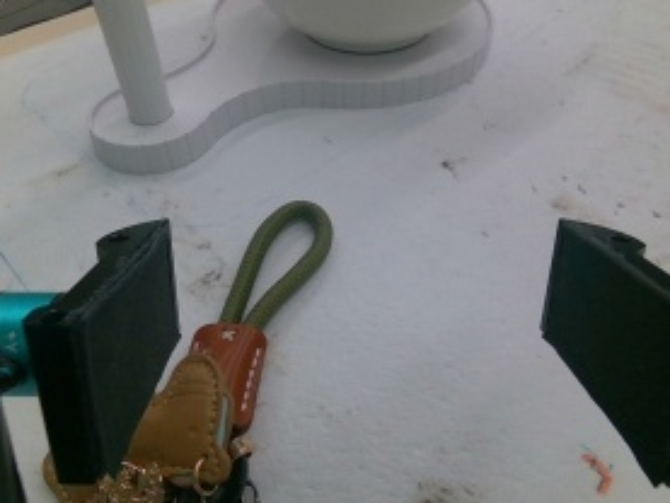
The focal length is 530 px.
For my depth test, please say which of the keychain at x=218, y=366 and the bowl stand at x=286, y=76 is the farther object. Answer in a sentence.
The bowl stand sits farther back.

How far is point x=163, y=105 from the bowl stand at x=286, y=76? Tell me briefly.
Just about 6.6 centimetres.

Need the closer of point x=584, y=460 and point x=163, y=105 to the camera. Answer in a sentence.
Point x=584, y=460 is closer.

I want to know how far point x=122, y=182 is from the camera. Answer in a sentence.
It's 23.1 centimetres away.

